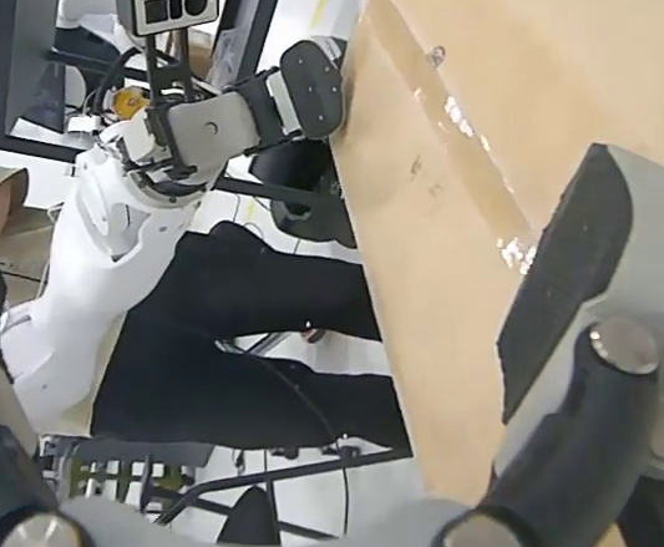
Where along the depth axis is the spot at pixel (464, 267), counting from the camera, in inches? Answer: Approximately 9 in.
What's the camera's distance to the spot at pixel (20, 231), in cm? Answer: Approximately 94 cm.
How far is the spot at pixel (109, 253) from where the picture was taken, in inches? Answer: Approximately 21 in.
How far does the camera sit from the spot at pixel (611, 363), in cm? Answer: Approximately 7 cm.
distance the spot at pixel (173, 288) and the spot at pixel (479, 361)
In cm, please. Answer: Approximately 85 cm.
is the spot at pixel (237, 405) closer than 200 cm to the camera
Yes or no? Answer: Yes.
